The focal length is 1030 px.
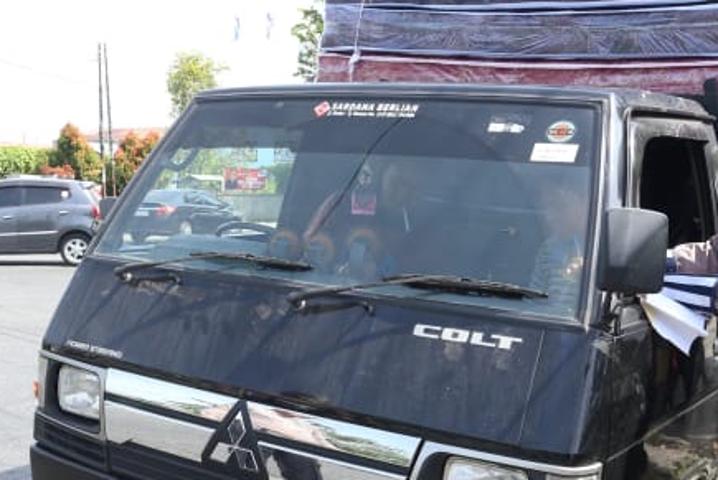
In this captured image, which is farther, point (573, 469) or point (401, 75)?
point (401, 75)

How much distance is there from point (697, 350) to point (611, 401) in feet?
3.22

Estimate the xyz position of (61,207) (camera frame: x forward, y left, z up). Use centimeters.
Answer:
(1813, 532, 61)

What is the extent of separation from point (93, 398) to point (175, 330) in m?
0.35

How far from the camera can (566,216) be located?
293 cm

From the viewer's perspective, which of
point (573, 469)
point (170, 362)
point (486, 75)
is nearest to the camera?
point (573, 469)

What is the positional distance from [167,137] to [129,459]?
4.19ft

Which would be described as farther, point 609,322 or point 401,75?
point 401,75

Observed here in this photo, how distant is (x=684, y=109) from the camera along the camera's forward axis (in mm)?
3719

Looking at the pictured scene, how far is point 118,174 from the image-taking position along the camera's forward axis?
150 ft

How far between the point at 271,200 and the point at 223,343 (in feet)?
2.20

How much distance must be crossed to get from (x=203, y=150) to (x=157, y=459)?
118 centimetres

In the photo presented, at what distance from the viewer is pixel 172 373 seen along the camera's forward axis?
2848mm

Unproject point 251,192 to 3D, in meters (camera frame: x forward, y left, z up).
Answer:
(3.45, 0.36, 0.16)

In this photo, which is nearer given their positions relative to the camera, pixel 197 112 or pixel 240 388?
pixel 240 388

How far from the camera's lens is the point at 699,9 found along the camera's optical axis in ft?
14.6

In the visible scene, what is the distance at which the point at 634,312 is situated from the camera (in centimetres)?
295

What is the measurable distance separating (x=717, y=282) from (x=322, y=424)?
48.5 inches

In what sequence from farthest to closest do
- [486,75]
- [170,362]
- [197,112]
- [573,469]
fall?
[486,75]
[197,112]
[170,362]
[573,469]

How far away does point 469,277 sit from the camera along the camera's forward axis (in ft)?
9.39

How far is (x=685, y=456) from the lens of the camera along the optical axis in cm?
340

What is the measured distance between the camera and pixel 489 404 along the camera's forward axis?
2530 millimetres

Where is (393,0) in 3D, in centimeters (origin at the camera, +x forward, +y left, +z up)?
(490, -14, 107)
